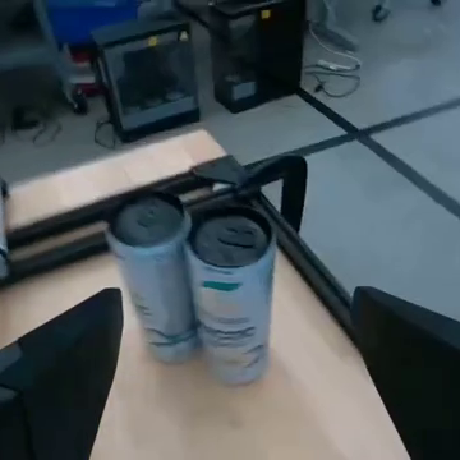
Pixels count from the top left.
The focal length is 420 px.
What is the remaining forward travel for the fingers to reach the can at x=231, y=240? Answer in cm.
14.3 centimeters
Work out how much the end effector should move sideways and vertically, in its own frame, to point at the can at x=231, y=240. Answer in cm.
right: 1.0 centimeters and down: 3.9 centimeters
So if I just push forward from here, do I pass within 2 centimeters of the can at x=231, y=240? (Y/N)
N
